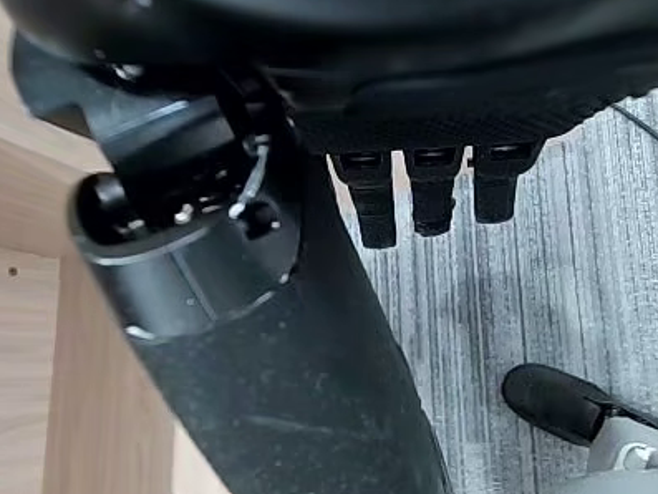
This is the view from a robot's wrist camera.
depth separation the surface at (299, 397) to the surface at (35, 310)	25.5 inches
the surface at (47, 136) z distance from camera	13.9 inches
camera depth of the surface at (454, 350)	23.7 inches
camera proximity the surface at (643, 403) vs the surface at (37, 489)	the surface at (643, 403)
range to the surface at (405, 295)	25.4 inches
